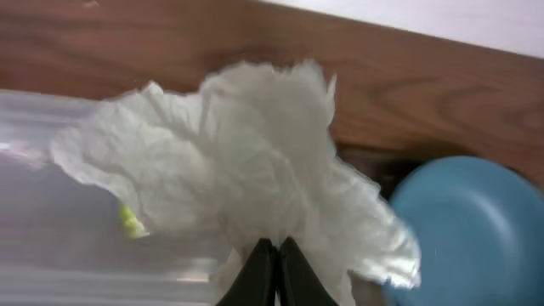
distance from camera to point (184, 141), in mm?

That's 232 millimeters.

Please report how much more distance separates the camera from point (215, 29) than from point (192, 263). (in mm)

Something like 73 millimeters.

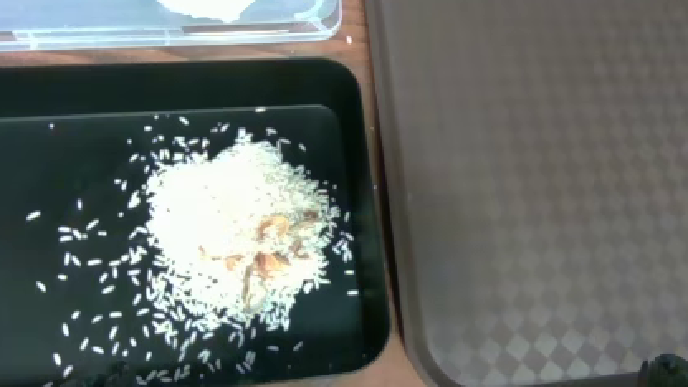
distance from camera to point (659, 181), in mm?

That's 360 millimeters.

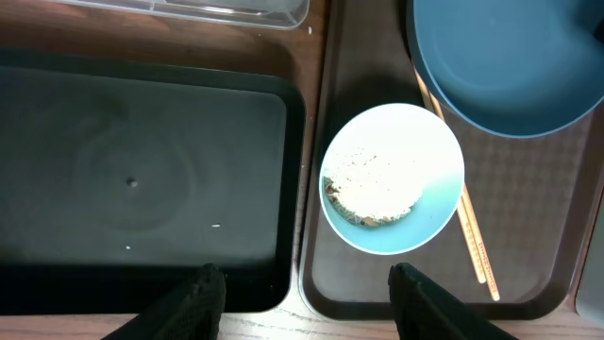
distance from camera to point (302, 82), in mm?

That's 261 millimeters.

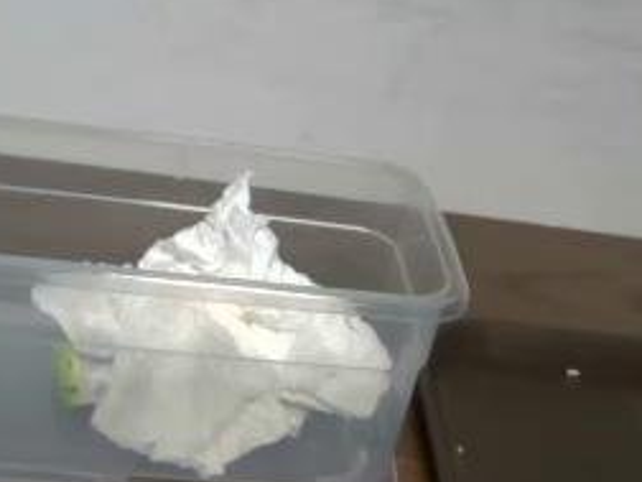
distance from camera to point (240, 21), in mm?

That's 552 millimeters.

